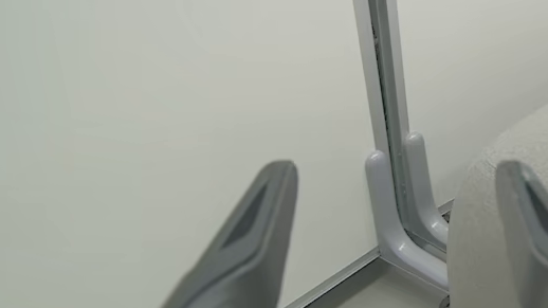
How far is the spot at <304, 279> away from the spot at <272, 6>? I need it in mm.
390
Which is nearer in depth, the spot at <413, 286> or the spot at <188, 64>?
spot at <188, 64>
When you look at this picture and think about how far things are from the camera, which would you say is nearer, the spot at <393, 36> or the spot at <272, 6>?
spot at <272, 6>
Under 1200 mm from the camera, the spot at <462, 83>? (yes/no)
yes
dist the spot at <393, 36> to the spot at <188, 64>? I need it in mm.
296
